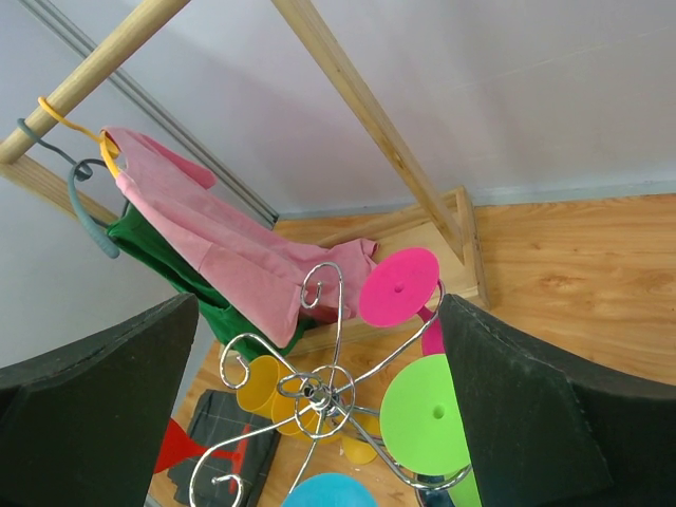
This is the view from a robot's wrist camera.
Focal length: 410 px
Input: How far is the spot at pixel (518, 413) from the rack hub at (319, 395)?
(A) 200.7 cm (B) 98.8 cm (C) 48.7 cm (D) 24.0 cm
Output: D
Input: Tell me if the rack hub at (319, 395) is nearer to the camera than 21 cm.
(A) No (B) Yes
Output: A
Input: Depth of the spot at pixel (61, 402) from the viewer?
(A) 5.4 cm (B) 7.6 cm
Output: B
Input: Out of the spot at pixel (518, 413) and the spot at pixel (252, 491), which one is the farther away?
(A) the spot at pixel (252, 491) (B) the spot at pixel (518, 413)
Output: A
Input: Depth estimate for the spot at pixel (656, 374), please.
(A) 47.0 cm (B) 407.3 cm (C) 96.6 cm (D) 198.3 cm
Output: A
Input: closer to camera: the spot at pixel (42, 395) or the spot at pixel (199, 205)?
(A) the spot at pixel (199, 205) (B) the spot at pixel (42, 395)
Output: B
